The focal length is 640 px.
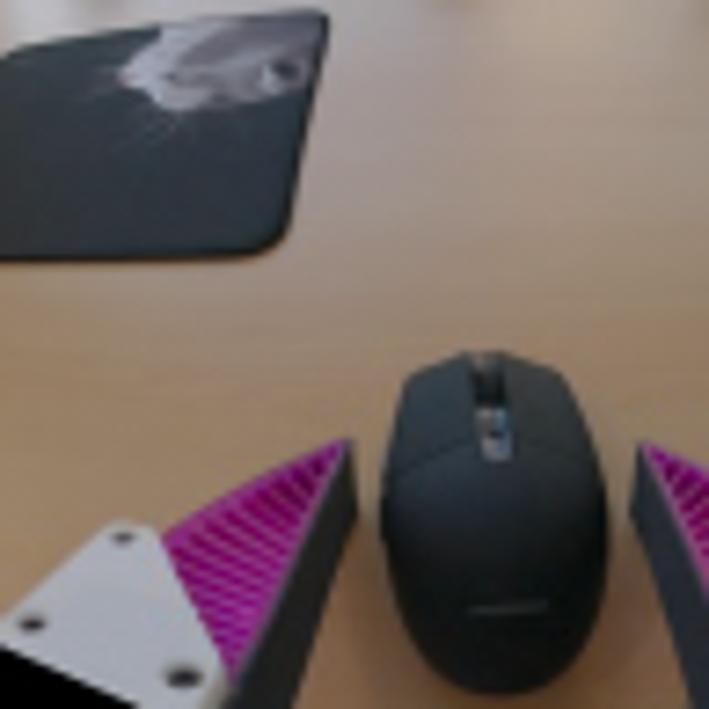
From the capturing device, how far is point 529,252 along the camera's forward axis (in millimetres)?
263

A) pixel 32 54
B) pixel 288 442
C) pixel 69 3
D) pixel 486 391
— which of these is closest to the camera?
pixel 486 391

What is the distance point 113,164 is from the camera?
1.082ft

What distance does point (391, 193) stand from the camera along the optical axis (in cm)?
29.3

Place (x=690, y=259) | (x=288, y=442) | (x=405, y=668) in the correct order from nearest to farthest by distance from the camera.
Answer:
(x=405, y=668), (x=288, y=442), (x=690, y=259)

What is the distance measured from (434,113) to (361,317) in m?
0.146

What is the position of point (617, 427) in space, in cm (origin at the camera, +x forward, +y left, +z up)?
(20.9, -8.9, -2.8)

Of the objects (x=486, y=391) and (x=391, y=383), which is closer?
(x=486, y=391)

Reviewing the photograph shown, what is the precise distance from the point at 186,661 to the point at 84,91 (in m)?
0.407

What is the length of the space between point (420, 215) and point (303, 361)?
91 millimetres

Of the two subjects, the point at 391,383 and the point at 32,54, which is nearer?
the point at 391,383

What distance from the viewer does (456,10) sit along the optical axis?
409 millimetres

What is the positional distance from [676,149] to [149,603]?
31.9 centimetres

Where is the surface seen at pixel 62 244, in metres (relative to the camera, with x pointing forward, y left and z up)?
(0.293, 0.149, 0.046)

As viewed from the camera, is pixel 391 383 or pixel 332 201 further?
pixel 332 201

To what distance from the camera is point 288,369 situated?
24.1 centimetres

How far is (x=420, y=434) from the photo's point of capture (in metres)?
0.188

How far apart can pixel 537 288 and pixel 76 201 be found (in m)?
0.239

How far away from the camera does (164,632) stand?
0.090m

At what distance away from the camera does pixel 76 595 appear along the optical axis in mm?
96

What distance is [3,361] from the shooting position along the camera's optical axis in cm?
25.6

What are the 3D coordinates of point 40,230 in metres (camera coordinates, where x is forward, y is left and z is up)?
(0.303, 0.168, 0.055)

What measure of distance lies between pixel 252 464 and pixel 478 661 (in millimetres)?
102
